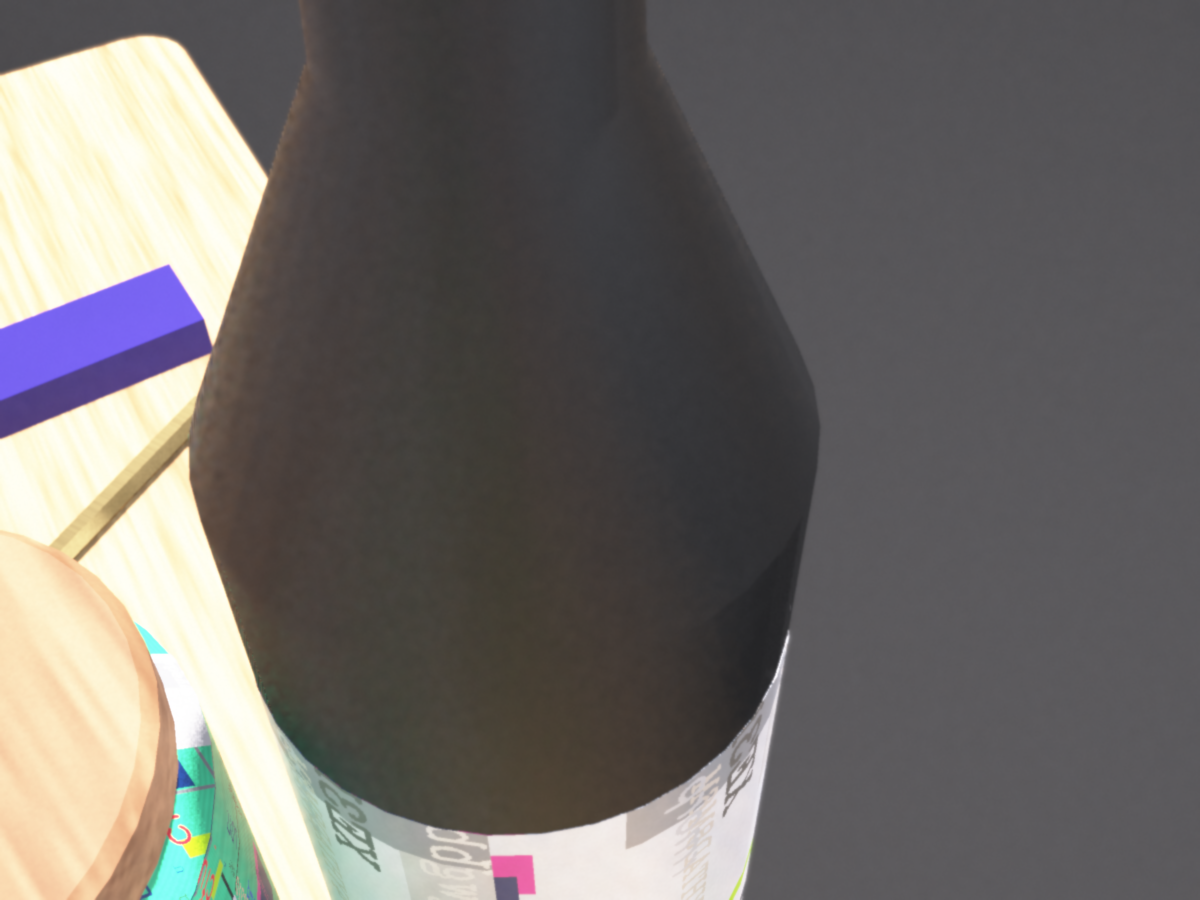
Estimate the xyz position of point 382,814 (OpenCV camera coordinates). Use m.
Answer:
(-0.027, 0.046, 0.183)

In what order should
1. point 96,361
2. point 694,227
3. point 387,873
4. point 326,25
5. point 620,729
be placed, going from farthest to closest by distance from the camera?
point 96,361, point 387,873, point 620,729, point 694,227, point 326,25

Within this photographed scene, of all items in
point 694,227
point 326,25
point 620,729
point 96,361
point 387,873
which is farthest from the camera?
point 96,361

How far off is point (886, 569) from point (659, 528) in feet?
3.30

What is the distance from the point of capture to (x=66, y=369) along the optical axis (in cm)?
41.8

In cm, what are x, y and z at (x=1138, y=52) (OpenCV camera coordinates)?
(57.8, -42.6, 156.7)

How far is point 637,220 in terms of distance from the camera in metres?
0.14

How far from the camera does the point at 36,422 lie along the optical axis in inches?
16.63

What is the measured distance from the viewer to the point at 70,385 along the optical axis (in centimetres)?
42.0

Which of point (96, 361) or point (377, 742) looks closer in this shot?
point (377, 742)

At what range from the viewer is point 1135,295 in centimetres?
132.6

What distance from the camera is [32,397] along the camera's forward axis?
41.6 centimetres

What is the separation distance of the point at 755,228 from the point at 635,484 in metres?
1.27

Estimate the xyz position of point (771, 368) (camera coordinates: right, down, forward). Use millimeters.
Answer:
(19, -9, 160)

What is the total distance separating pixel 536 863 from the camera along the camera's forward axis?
18.7 centimetres

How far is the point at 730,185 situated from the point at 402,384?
4.331 ft

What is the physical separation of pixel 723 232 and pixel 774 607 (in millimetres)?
48

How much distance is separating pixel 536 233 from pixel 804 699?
0.96 metres

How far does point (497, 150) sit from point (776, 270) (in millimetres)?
1240

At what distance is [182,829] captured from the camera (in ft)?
0.65

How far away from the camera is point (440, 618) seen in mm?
150

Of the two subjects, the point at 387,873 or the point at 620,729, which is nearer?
the point at 620,729

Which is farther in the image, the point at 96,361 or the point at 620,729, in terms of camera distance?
the point at 96,361
